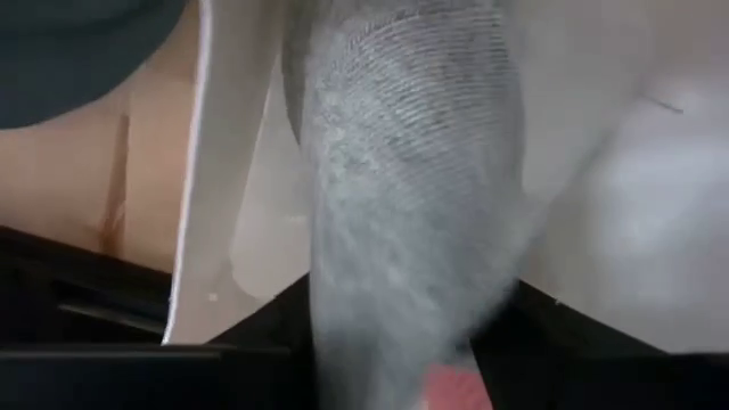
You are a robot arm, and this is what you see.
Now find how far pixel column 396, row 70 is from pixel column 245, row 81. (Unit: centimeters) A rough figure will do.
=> 9 cm
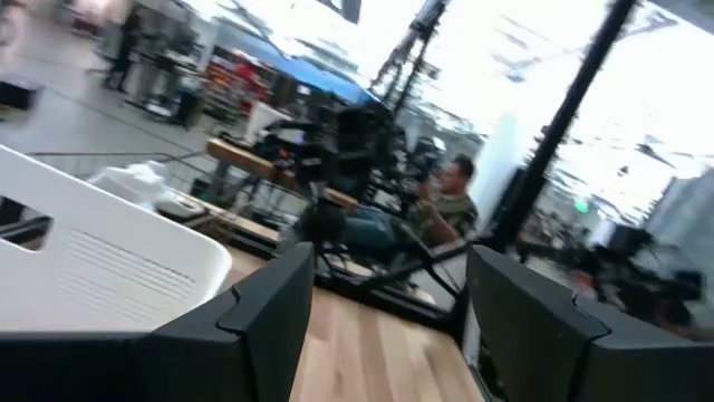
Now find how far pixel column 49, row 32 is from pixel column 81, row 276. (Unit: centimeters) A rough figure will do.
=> 535 cm
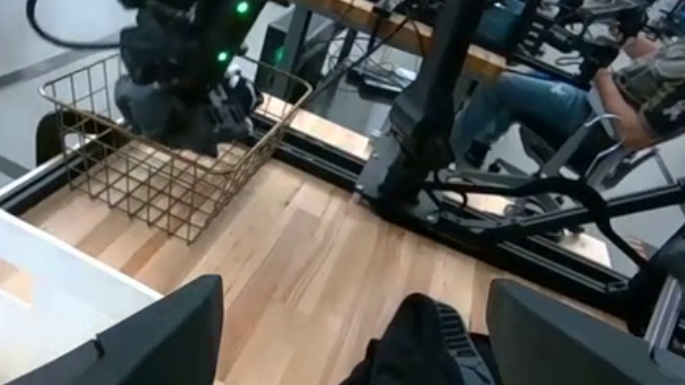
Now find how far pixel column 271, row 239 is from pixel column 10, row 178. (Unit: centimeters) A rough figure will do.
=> 159 cm
